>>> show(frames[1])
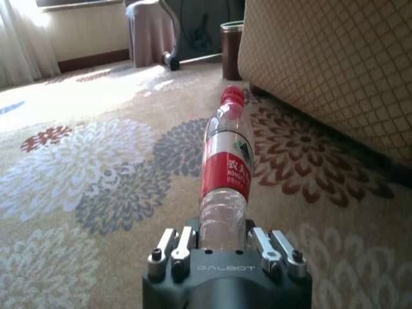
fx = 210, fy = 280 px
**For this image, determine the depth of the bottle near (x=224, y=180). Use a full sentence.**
The distance between the lens and the bottle near (x=224, y=180) is 183 mm.

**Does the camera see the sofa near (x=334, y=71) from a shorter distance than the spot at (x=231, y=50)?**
Yes.

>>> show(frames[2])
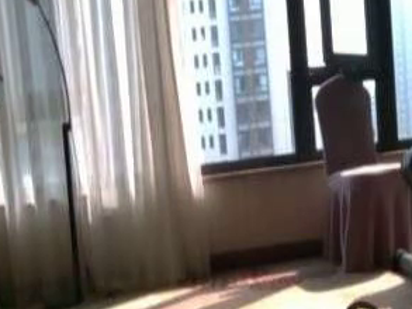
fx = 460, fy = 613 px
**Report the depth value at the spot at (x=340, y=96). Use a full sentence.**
The spot at (x=340, y=96) is at a depth of 2818 mm.

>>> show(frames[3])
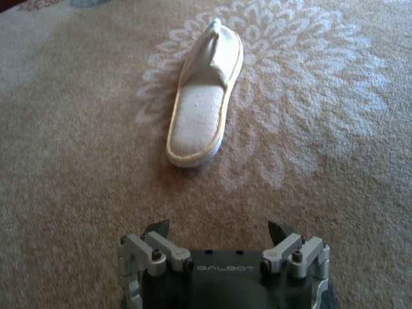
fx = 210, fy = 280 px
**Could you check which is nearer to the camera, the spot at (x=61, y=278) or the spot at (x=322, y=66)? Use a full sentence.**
From the camera's viewpoint, the closer of the spot at (x=61, y=278) and the spot at (x=322, y=66) is the spot at (x=61, y=278).

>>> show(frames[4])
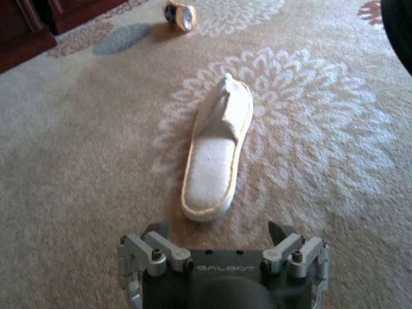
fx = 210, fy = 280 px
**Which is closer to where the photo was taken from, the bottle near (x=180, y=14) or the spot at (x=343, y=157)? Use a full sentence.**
Looking at the bottle near (x=180, y=14) and the spot at (x=343, y=157), the camera sits closer to the spot at (x=343, y=157).

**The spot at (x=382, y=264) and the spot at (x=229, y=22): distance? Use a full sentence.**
The spot at (x=229, y=22) lies at a distance from the spot at (x=382, y=264) of about 682 mm.

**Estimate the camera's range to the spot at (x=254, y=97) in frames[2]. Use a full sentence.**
From where the picture was taken, the spot at (x=254, y=97) in frames[2] is about 3084 mm away.

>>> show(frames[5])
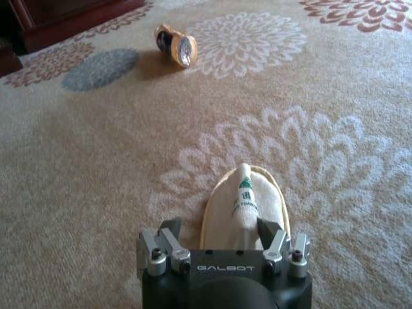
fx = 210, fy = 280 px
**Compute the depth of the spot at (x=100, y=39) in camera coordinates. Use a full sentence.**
The distance from the camera to the spot at (x=100, y=39) is 883 mm.

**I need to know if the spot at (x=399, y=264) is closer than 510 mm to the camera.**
Yes.

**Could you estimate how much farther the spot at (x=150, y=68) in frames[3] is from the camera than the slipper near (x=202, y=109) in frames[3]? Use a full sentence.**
The extra depth of the spot at (x=150, y=68) in frames[3] over the slipper near (x=202, y=109) in frames[3] is 125 mm.

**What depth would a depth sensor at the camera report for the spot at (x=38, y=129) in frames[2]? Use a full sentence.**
The image puts the spot at (x=38, y=129) in frames[2] at a depth of 2983 mm.

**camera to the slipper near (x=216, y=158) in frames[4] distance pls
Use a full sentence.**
Measured from the camera, the slipper near (x=216, y=158) in frames[4] is 335 mm away.

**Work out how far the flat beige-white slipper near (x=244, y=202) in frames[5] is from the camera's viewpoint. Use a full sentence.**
The estimated depth of the flat beige-white slipper near (x=244, y=202) in frames[5] from the camera is 219 mm.

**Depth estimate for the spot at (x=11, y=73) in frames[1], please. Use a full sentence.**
The z-distance from the camera to the spot at (x=11, y=73) in frames[1] is 2029 mm.

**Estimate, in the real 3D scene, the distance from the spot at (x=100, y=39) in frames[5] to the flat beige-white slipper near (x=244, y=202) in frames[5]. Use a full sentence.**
A string stretched from the spot at (x=100, y=39) in frames[5] to the flat beige-white slipper near (x=244, y=202) in frames[5] would measure 923 mm.

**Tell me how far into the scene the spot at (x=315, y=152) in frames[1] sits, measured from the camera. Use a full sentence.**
From the look of it, the spot at (x=315, y=152) in frames[1] is 698 mm from the camera.

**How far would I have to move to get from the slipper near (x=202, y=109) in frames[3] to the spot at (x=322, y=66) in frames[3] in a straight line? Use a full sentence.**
The direct distance between the slipper near (x=202, y=109) in frames[3] and the spot at (x=322, y=66) in frames[3] works out to 211 mm.

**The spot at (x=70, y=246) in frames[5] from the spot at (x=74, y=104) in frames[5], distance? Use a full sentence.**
The distance of the spot at (x=70, y=246) in frames[5] from the spot at (x=74, y=104) in frames[5] is about 366 mm.

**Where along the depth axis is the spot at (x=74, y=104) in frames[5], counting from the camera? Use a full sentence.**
The camera is separated from the spot at (x=74, y=104) in frames[5] by 549 mm.

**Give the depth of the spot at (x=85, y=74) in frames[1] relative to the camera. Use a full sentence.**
From the lens, the spot at (x=85, y=74) in frames[1] is about 2086 mm away.

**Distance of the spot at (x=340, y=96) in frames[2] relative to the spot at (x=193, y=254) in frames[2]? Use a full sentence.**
From the spot at (x=193, y=254) in frames[2] to the spot at (x=340, y=96) in frames[2] it is 1196 mm.

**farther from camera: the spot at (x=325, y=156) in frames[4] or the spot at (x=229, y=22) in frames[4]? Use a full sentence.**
From the camera's viewpoint, the farther of the spot at (x=325, y=156) in frames[4] and the spot at (x=229, y=22) in frames[4] is the spot at (x=229, y=22) in frames[4].

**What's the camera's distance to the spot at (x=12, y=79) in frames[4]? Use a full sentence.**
The z-distance from the camera to the spot at (x=12, y=79) in frames[4] is 801 mm.

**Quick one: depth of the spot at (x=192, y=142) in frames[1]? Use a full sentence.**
From the look of it, the spot at (x=192, y=142) in frames[1] is 835 mm from the camera.

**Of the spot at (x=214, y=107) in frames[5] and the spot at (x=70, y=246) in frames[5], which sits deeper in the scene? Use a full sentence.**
Of the spot at (x=214, y=107) in frames[5] and the spot at (x=70, y=246) in frames[5], the one farther from the camera is the spot at (x=214, y=107) in frames[5].

